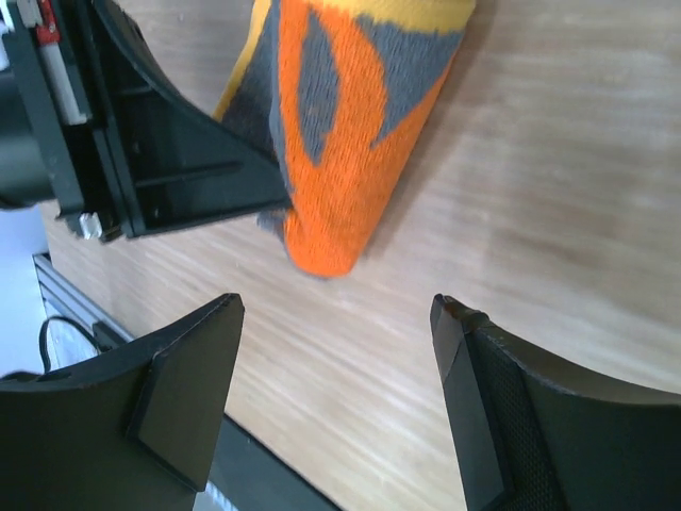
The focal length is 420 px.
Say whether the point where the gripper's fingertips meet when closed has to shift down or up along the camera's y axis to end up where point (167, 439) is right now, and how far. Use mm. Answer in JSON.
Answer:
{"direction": "down", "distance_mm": 22}

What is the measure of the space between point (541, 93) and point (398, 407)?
174mm

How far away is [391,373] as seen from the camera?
0.765 feet

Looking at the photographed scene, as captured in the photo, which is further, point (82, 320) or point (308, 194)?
point (82, 320)

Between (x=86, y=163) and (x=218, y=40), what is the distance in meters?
0.122

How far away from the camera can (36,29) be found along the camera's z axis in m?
0.153

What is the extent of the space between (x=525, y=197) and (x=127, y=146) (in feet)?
0.547

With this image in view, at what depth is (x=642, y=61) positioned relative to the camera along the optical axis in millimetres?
130

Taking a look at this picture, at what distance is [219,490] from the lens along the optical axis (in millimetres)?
418

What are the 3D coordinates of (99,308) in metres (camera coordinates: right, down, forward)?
(-0.298, 0.065, 0.508)

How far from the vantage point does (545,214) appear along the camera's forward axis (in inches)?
6.29

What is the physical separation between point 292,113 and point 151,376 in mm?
109

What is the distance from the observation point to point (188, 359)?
3.96 inches

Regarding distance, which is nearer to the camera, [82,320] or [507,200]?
[507,200]

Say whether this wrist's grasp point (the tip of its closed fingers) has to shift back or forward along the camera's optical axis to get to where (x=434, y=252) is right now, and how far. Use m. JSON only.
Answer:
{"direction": "forward", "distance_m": 0.046}

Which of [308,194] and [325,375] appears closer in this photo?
[308,194]

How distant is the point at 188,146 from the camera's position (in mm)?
192

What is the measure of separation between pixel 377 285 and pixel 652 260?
0.395ft

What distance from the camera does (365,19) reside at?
5.07 inches

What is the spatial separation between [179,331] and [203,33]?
0.221m

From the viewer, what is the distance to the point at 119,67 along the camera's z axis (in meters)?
0.176

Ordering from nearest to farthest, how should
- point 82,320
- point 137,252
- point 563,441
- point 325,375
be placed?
point 563,441 < point 325,375 < point 137,252 < point 82,320

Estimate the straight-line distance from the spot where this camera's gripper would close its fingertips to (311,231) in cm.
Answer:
5.2

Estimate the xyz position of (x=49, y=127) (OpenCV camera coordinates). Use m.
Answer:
(-0.113, -0.049, 0.159)

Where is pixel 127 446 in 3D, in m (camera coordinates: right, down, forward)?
(-0.038, 0.034, 0.073)

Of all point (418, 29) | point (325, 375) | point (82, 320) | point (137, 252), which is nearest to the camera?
point (418, 29)

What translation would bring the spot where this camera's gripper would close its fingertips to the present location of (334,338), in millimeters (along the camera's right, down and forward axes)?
(-2, 33, 106)
